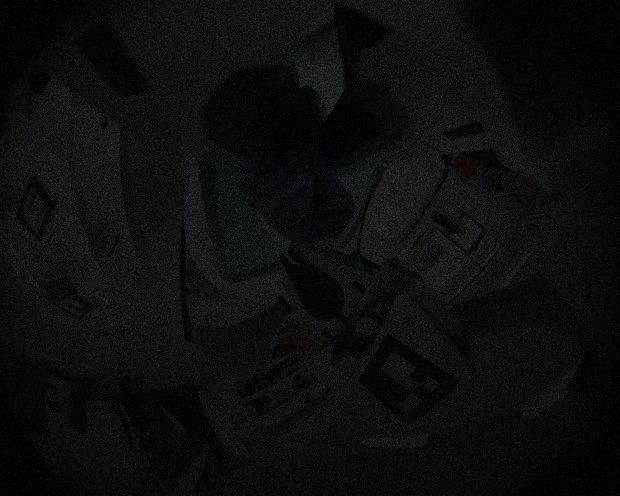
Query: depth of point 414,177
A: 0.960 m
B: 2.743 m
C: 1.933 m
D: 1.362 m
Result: C
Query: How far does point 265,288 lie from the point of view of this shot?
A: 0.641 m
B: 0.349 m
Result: B
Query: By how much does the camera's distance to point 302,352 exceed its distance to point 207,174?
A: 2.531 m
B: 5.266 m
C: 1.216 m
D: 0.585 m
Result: A
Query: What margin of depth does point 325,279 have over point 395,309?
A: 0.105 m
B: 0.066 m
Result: B
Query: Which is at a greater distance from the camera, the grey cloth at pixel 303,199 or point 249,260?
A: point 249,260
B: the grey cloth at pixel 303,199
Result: A
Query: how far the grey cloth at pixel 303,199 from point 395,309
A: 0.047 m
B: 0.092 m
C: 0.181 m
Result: B
